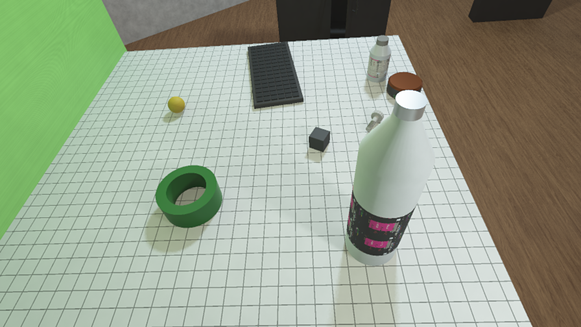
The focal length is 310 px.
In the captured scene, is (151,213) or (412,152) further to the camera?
(151,213)

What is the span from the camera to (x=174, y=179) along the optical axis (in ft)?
1.99

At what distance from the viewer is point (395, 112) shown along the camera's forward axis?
1.036 ft

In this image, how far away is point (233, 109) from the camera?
807 mm

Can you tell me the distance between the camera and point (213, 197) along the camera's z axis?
576mm

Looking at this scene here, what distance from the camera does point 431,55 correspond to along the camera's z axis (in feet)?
7.62

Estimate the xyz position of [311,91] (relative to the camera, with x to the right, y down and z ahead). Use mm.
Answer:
(57, -194, 836)

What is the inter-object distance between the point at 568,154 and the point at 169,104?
6.469 feet

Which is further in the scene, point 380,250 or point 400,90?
point 400,90

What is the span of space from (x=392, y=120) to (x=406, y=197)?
99 mm

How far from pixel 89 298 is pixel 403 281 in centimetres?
51.5

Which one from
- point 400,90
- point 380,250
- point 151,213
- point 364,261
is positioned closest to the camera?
point 380,250

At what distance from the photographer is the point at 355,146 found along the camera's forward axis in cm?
69.4

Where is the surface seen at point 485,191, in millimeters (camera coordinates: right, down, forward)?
(957, 139, 1519)

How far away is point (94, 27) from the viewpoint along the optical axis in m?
0.90

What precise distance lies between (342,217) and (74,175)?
0.60 metres

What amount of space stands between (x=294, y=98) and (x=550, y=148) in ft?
5.39

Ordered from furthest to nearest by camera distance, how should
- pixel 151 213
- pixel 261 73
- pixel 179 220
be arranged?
pixel 261 73, pixel 151 213, pixel 179 220

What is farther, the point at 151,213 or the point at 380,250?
the point at 151,213

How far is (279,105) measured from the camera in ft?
2.64

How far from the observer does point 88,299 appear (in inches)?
20.11

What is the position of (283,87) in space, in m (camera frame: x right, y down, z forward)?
(-0.020, -0.205, 0.834)

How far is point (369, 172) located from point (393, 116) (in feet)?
0.23
